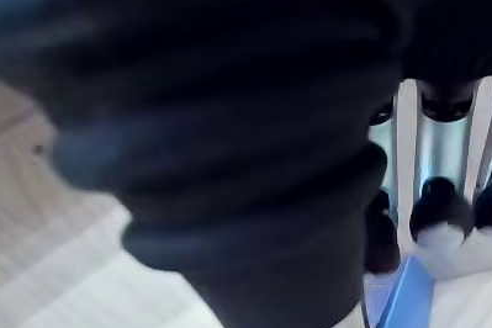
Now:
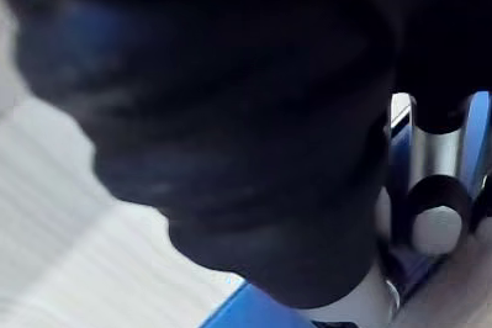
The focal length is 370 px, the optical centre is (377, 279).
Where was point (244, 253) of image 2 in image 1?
on the gripper
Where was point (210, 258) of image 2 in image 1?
on the gripper
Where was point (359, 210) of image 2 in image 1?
on the gripper
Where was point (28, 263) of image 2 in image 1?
out of view
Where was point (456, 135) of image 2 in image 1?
on the gripper
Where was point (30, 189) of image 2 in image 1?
out of view
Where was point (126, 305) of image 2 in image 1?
out of view
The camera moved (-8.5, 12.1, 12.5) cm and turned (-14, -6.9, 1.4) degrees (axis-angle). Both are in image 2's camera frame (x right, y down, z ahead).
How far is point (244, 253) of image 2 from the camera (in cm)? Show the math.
In image 1: it moves with the camera, so can't triangulate
Estimated depth ≈ 6.3 cm
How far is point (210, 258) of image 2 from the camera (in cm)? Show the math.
In image 1: it moves with the camera, so can't triangulate
Estimated depth ≈ 6.6 cm
